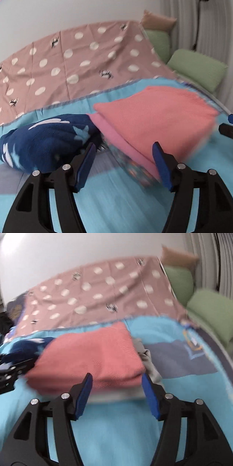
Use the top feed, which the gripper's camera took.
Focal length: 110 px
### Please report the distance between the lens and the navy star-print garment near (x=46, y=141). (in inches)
About 6 inches.

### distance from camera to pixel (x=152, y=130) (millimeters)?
About 155 millimeters.

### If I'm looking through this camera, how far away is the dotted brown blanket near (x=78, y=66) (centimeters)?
About 65 centimeters.

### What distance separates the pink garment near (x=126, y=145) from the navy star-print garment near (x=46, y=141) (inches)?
About 5 inches.

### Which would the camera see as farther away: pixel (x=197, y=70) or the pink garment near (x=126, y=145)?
Pixel (x=197, y=70).

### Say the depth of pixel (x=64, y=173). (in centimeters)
About 7 centimeters.

